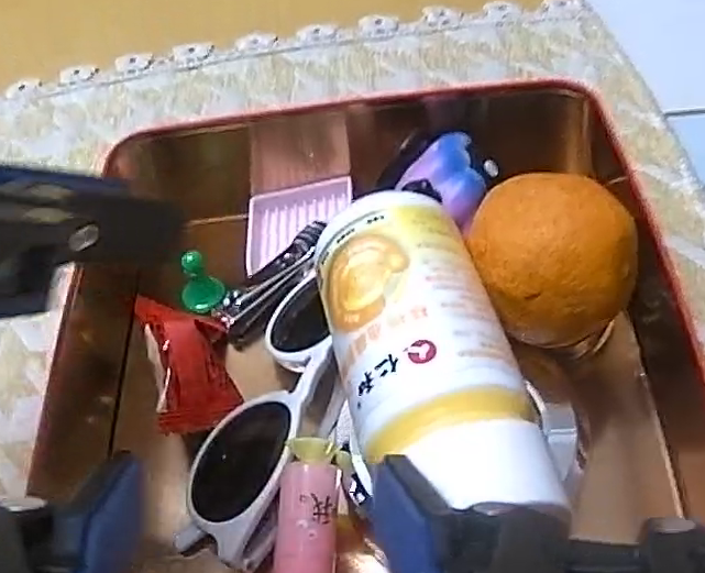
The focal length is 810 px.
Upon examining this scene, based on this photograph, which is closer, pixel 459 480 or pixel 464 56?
pixel 459 480

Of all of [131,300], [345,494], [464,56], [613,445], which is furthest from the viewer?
[464,56]

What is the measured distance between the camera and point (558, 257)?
0.742 feet

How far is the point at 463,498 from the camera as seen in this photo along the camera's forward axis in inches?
6.83

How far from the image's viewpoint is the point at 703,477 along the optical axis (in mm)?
211

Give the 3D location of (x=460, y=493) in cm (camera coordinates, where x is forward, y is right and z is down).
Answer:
(17.5, 2.4, 4.5)

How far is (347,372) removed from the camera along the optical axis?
8.48 inches

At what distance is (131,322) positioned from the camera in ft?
0.996

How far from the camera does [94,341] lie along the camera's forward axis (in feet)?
0.863

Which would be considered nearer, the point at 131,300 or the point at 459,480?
the point at 459,480

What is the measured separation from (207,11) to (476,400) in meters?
0.369

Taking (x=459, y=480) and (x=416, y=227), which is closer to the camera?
(x=459, y=480)

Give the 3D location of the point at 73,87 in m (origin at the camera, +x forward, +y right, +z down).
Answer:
(0.442, -0.159, -0.115)

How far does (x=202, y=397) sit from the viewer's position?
0.880ft

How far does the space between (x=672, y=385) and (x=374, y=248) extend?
10.0cm

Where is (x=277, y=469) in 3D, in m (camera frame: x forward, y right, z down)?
(0.237, -0.021, 0.054)

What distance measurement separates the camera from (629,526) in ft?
0.772

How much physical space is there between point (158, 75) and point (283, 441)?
270 millimetres

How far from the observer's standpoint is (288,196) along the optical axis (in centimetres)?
32.6

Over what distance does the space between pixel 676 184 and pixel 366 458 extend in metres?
0.214

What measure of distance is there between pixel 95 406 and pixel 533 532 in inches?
7.75

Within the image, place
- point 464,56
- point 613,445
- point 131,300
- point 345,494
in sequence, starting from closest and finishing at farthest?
point 345,494
point 613,445
point 131,300
point 464,56

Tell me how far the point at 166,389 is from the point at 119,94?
0.732 ft
